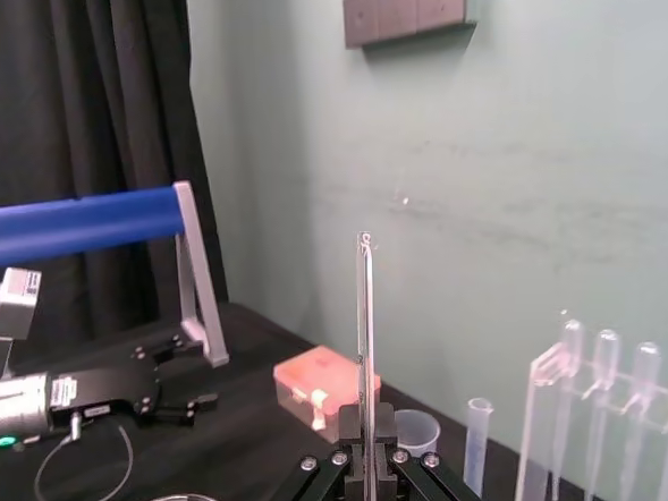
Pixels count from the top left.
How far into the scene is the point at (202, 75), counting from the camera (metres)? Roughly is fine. Approximately 1.39 m.
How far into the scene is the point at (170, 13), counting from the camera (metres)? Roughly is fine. Approximately 0.92 m.
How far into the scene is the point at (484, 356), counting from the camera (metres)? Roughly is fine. Approximately 0.81 m.
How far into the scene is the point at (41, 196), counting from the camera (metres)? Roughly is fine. Approximately 1.10 m.
